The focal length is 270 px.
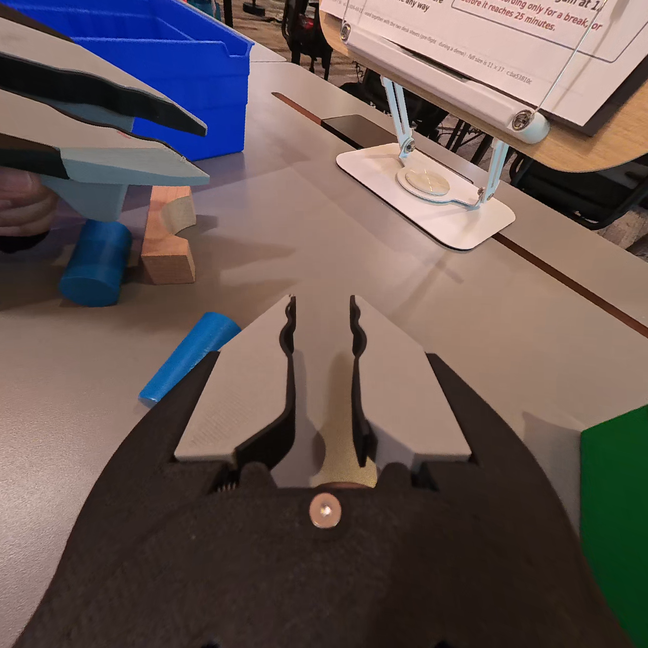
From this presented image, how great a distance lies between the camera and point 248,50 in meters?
0.271

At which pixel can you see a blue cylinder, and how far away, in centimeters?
(92,263), 17.7 centimeters

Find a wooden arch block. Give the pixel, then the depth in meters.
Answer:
(168, 242), 0.196 meters

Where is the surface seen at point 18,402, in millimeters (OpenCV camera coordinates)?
(-167, 43, 148)

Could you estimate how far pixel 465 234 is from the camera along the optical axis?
1.065 feet

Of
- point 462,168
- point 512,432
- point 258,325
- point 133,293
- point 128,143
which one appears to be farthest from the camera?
point 462,168

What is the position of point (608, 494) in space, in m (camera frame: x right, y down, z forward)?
(0.157, 0.094, 0.150)

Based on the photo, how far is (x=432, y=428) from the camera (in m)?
0.069

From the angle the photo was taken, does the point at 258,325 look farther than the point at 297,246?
No

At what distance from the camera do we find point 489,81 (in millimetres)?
207

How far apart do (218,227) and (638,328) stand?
17.35 inches

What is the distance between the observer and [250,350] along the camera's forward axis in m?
0.094

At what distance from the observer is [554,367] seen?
9.17 inches

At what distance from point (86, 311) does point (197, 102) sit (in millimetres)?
233

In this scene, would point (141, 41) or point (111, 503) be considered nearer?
point (111, 503)

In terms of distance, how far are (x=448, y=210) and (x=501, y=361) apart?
217 millimetres

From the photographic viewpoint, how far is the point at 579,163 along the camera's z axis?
194mm

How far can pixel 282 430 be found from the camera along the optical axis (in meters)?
0.071

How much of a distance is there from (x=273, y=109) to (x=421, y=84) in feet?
1.017
